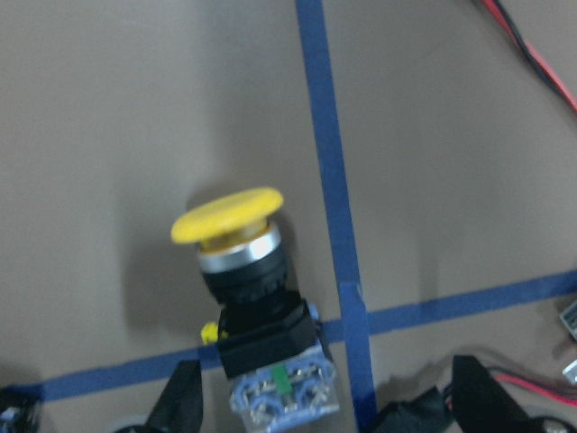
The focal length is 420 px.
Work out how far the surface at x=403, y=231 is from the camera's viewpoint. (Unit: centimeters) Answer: It's 17.5 centimeters away.
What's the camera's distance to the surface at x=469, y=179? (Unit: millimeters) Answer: Depth: 174 millimeters.
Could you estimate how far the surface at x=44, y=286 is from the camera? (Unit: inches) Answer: 6.7 inches from the camera.
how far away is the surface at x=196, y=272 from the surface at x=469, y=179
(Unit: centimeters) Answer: I get 12.0 centimeters.
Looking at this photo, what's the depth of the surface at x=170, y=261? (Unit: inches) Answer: 6.8 inches from the camera.
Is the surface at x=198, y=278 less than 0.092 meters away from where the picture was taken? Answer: no
